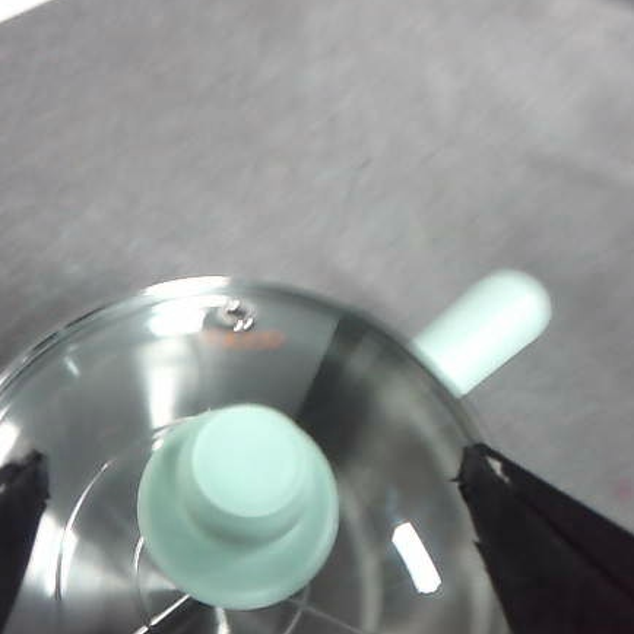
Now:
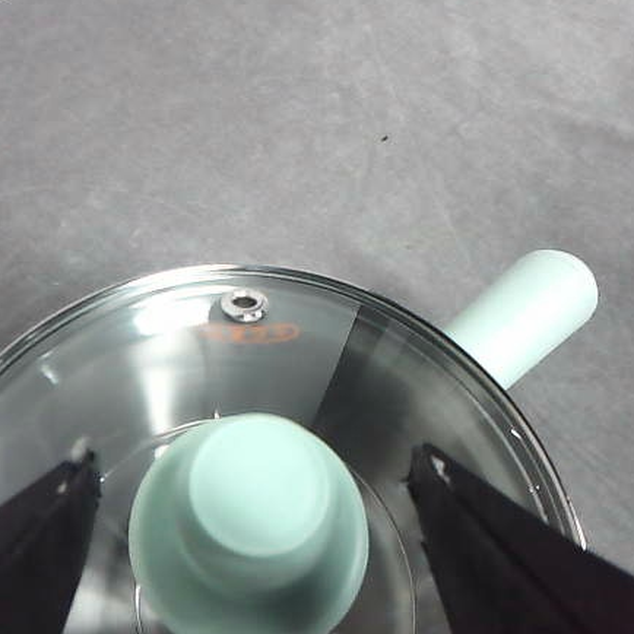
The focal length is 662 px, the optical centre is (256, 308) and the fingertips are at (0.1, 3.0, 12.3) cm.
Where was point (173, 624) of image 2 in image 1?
[177, 578]
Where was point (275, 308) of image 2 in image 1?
[263, 319]
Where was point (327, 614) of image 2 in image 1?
[305, 566]
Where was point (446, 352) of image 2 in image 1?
[416, 362]
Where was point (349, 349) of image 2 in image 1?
[329, 356]
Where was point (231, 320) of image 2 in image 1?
[225, 329]
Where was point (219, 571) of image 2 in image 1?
[216, 531]
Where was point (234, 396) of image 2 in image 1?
[224, 395]
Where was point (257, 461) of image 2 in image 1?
[248, 441]
